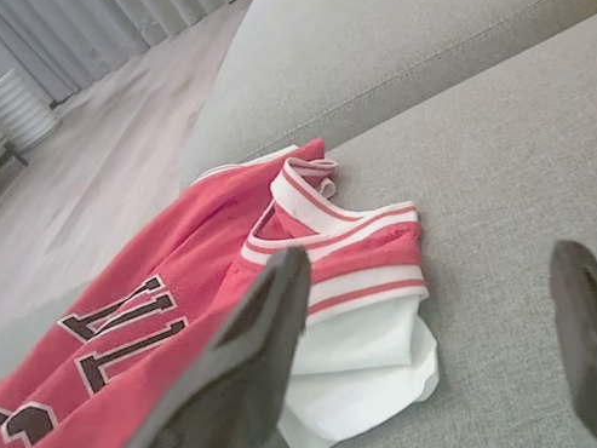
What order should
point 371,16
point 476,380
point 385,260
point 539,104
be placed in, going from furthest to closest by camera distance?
point 371,16 → point 539,104 → point 385,260 → point 476,380

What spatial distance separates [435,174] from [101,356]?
22.0 cm

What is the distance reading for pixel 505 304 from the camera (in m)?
0.252

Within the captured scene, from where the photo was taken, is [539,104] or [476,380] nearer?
[476,380]

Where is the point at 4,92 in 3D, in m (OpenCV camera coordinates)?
(-1.522, -0.695, 3.469)

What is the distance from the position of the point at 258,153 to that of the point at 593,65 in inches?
16.84

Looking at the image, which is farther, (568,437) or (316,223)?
(316,223)

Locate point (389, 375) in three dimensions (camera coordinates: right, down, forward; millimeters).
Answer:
(39, 66, 256)

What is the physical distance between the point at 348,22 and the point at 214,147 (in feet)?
0.753

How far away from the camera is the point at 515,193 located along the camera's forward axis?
0.986ft

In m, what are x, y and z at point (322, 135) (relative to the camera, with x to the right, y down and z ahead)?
(0.028, -0.101, 0.681)

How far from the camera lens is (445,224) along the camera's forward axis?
31.5 centimetres

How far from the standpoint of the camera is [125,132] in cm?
267.4

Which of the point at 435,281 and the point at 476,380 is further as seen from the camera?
the point at 435,281

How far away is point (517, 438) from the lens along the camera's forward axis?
209 millimetres

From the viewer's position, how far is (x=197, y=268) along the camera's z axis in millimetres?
390

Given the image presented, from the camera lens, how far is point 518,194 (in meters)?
0.299

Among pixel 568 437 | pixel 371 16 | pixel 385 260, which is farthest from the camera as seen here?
pixel 371 16

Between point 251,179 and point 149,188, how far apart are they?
1.588 metres

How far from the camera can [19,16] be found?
158.73 inches

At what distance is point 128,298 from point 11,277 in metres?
1.814

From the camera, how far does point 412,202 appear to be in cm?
34.0

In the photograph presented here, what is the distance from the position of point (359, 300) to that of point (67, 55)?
14.179ft
